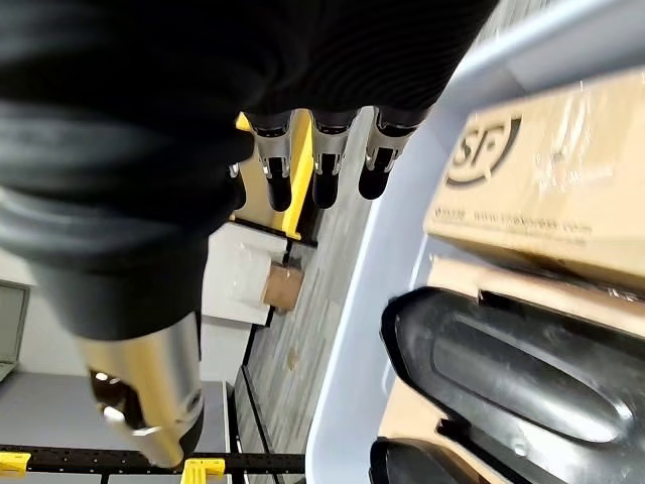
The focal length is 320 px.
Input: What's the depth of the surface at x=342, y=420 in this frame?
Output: approx. 0.426 m
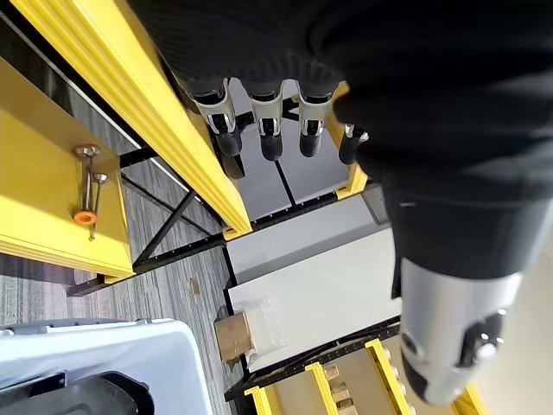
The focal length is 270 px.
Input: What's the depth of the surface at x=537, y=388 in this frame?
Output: approx. 1.382 m
